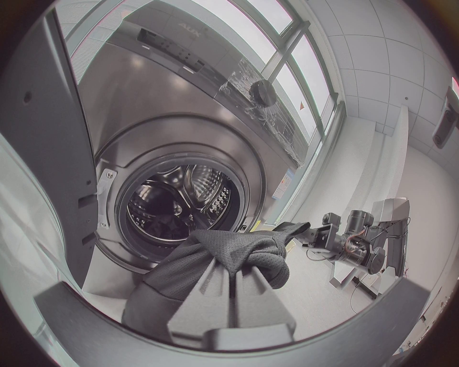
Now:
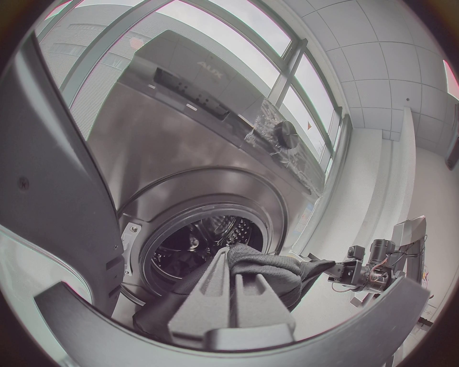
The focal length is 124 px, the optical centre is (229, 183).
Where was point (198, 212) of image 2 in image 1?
[171, 159]
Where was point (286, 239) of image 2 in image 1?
[264, 202]
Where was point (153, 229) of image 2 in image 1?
[128, 175]
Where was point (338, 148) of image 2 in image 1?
[329, 133]
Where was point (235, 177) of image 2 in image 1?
[210, 128]
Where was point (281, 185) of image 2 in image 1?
[258, 143]
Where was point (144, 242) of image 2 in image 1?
[119, 189]
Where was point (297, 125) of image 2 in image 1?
[289, 102]
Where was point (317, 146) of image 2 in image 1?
[308, 127]
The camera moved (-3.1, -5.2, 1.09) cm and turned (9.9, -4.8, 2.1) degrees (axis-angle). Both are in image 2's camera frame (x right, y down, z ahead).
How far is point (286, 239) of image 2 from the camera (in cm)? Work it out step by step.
In image 1: (264, 202)
Lens distortion: too large to triangulate
Depth by eye ≈ 35.1 cm
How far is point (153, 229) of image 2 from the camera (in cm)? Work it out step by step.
In image 1: (128, 175)
Lens distortion: too large to triangulate
Depth by eye ≈ 17.9 cm
